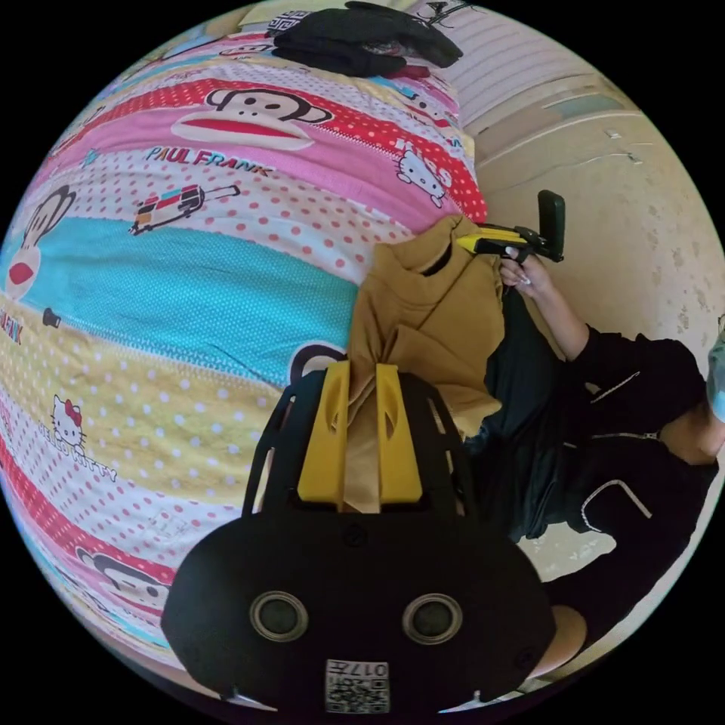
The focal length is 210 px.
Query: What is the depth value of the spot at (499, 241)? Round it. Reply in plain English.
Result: It's about 0.21 meters away.
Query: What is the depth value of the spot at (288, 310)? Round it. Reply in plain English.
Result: It's about 0.16 meters away.
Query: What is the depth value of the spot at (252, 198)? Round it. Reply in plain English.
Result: It's about 0.15 meters away.
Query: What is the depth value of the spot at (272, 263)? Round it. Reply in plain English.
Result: It's about 0.16 meters away.
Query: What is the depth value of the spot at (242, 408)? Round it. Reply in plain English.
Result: It's about 0.15 meters away.
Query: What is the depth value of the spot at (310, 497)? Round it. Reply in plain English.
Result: It's about 0.06 meters away.
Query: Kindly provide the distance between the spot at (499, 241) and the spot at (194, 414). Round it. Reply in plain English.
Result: Somewhere around 0.37 meters.
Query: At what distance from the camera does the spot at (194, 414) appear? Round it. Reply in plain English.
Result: I'd say 0.13 meters.
